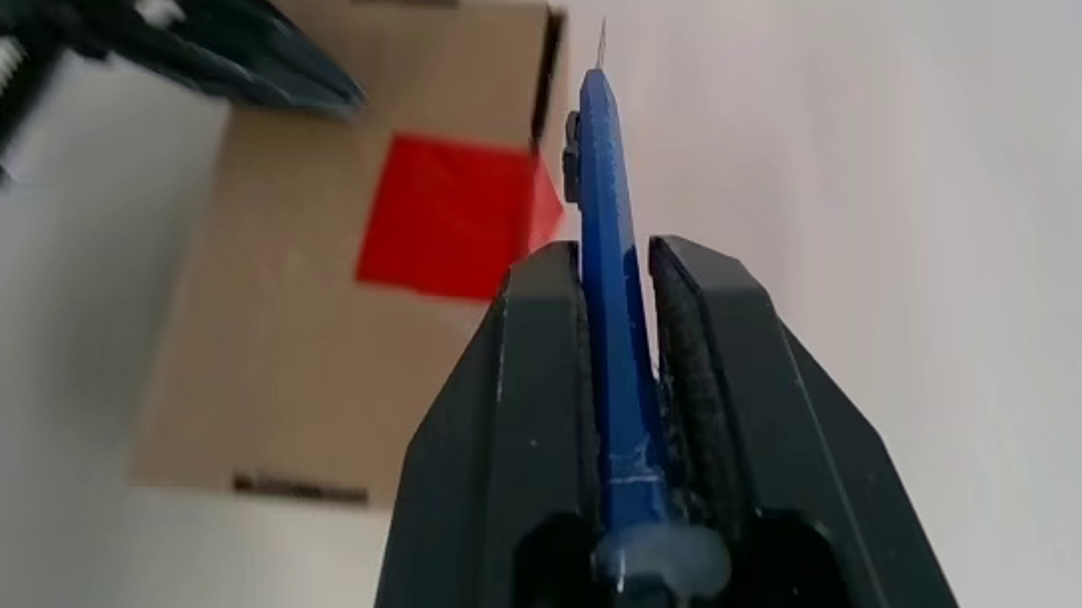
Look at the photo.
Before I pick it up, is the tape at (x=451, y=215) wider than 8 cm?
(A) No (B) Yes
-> (A)
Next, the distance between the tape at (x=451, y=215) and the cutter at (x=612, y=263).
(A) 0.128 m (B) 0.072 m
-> (A)
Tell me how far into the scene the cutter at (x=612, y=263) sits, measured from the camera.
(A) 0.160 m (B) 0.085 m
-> (B)
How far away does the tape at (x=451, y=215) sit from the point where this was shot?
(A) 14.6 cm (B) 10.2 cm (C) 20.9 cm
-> (C)
